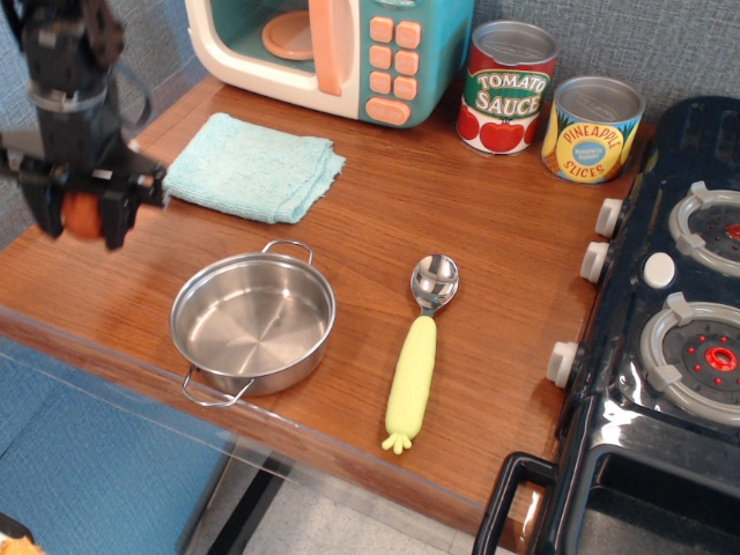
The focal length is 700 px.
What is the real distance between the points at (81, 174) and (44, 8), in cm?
9.9
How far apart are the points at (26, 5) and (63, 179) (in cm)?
10.4
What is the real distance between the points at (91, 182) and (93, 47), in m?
0.095
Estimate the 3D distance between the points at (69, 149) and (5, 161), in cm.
5.4
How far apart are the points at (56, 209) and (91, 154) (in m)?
0.067
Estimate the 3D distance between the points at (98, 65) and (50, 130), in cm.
5.2
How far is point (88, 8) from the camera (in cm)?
33.6
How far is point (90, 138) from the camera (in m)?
0.394
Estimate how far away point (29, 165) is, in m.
0.418
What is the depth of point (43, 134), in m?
0.393
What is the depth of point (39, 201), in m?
0.426
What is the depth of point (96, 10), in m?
0.346
